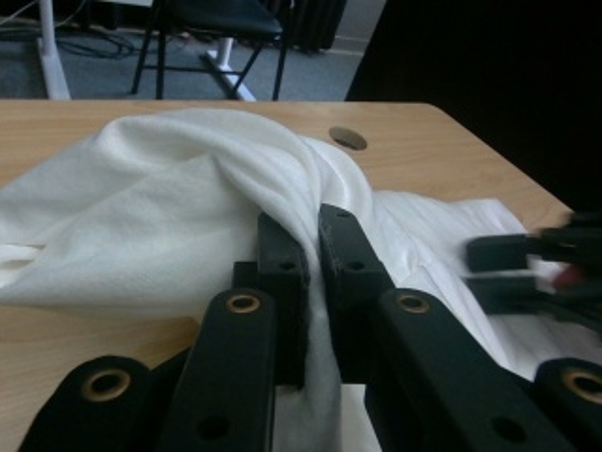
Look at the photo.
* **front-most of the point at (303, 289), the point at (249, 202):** The point at (303, 289).
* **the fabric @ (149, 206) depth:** 108 millimetres.
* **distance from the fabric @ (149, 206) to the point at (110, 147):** 19 millimetres.
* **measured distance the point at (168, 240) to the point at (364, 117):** 490 millimetres.
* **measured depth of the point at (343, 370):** 84 millimetres.
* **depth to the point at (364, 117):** 560 millimetres.
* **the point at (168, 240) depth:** 109 millimetres.
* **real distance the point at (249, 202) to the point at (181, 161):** 23 millimetres.
